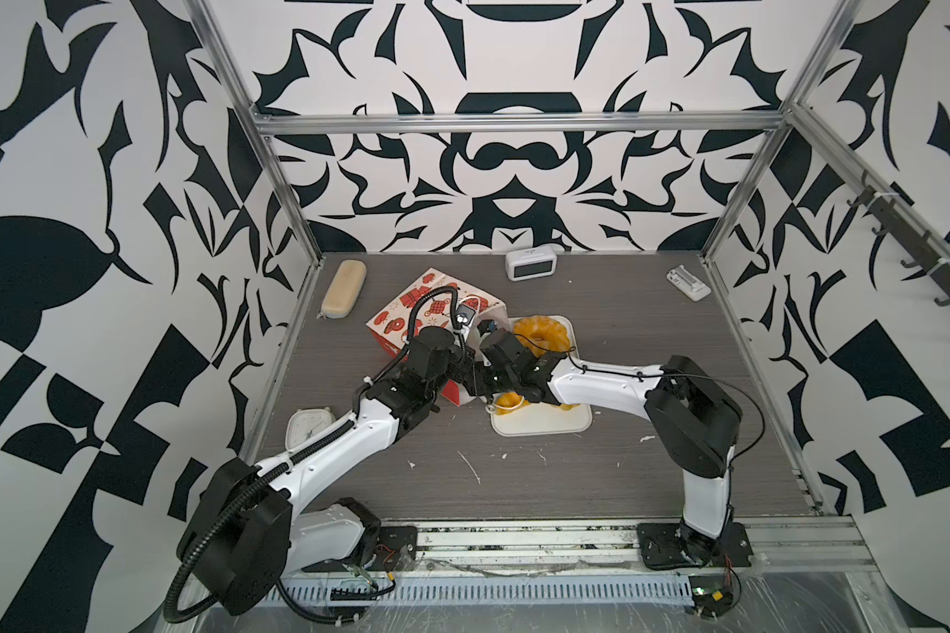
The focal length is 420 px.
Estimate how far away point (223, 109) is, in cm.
88.9
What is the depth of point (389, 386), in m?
0.621
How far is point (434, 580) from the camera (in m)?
0.718
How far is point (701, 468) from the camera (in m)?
0.509
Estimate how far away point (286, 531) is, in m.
0.433
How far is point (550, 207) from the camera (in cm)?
117.5
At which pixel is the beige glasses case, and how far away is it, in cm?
(346, 286), 110.8 cm
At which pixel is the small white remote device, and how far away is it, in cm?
(692, 286), 113.5 cm
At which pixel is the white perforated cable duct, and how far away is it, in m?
(421, 588), 0.715 m
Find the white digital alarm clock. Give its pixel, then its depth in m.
(541, 263), 1.128 m
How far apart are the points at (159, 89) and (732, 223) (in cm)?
132.1
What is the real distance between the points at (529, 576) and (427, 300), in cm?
52.3
